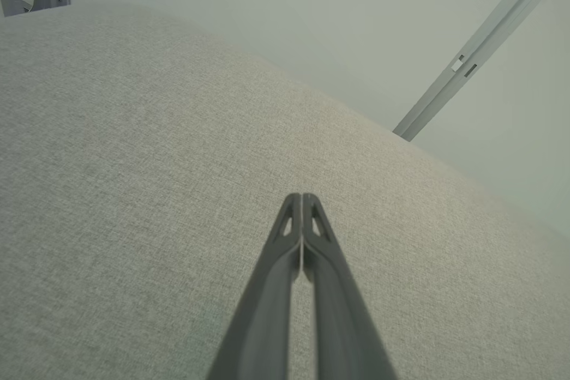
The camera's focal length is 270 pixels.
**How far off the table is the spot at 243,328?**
0.105 metres

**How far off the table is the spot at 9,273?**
0.000 metres

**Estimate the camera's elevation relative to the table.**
0.167 metres

